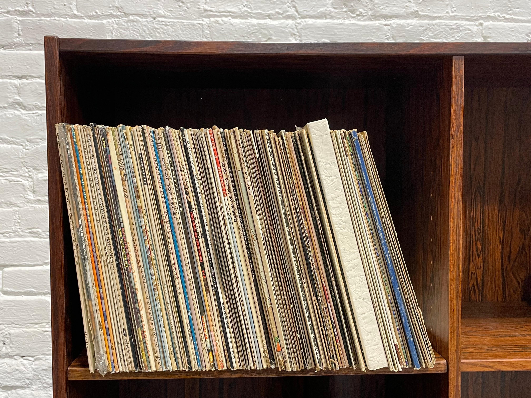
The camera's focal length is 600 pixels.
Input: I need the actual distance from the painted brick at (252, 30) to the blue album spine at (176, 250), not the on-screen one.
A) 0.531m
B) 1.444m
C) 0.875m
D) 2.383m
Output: A
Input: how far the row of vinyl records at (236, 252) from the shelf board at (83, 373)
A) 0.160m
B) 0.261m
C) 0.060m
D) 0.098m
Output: B
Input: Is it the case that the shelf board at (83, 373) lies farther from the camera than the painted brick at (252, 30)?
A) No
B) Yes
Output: A
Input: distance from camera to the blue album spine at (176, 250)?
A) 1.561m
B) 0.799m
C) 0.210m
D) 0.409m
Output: B
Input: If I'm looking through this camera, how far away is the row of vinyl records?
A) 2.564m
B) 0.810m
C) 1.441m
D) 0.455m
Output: B
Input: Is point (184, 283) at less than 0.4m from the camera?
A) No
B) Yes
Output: A
